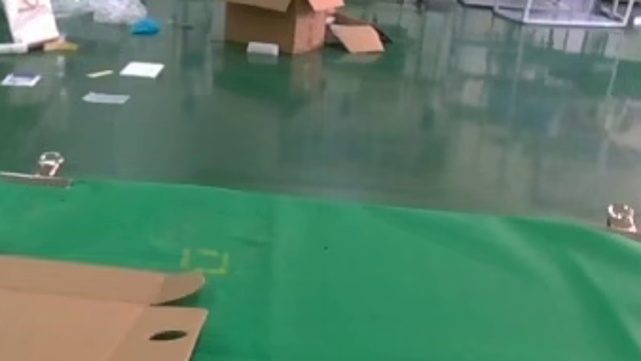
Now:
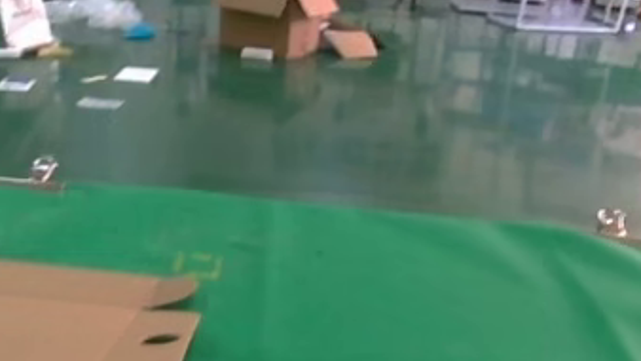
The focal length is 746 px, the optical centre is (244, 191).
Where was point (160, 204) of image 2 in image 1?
[166, 199]
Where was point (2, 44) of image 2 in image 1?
[8, 39]
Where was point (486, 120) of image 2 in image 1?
[492, 115]
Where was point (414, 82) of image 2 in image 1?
[420, 77]
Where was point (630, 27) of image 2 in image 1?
[638, 21]
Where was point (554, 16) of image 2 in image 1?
[562, 10]
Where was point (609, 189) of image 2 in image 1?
[617, 183]
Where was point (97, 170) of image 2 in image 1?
[103, 165]
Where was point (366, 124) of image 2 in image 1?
[373, 119]
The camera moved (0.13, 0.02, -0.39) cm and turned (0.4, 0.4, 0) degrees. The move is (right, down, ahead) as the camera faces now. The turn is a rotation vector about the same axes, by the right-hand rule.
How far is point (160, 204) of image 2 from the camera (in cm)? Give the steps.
Match in image 1: (166, 199)
Lens distortion: small
Without the rotation = (166, 199) rotated by (-0.4, -0.4, 0) degrees = (161, 204)
Shift in x = 161 - 160 = 1 px, too small to triangulate
Estimated depth ≈ 74.2 cm
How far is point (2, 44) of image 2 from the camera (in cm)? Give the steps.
Match in image 1: (8, 39)
Lens distortion: small
Without the rotation = (8, 39) rotated by (-0.4, -0.4, 0) degrees = (3, 44)
Shift in x = 3 - 2 = 1 px, too small to triangulate
Estimated depth ≈ 403.8 cm
